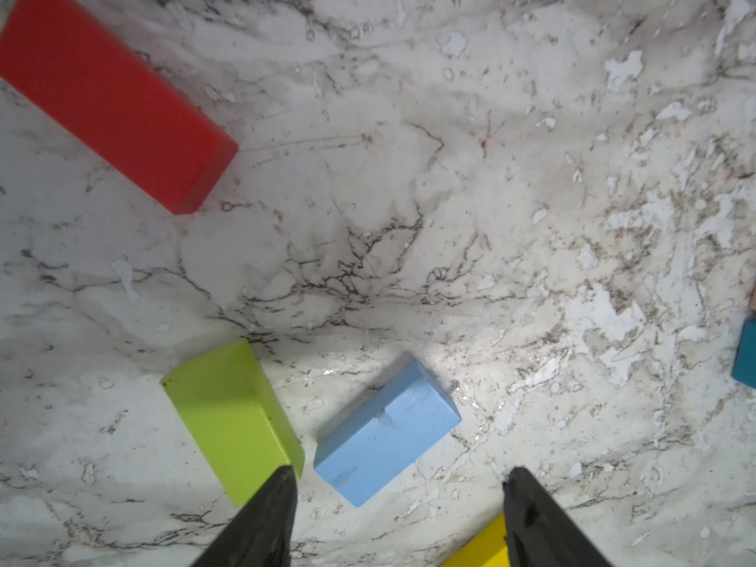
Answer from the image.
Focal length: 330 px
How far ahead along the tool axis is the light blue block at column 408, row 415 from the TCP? The forward offset of the light blue block at column 408, row 415 from the gripper's fingertips along the approach axis is 3.8 cm.
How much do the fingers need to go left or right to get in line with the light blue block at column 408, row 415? For the fingers to line up with the light blue block at column 408, row 415, the hand should shift 0.4 cm right.
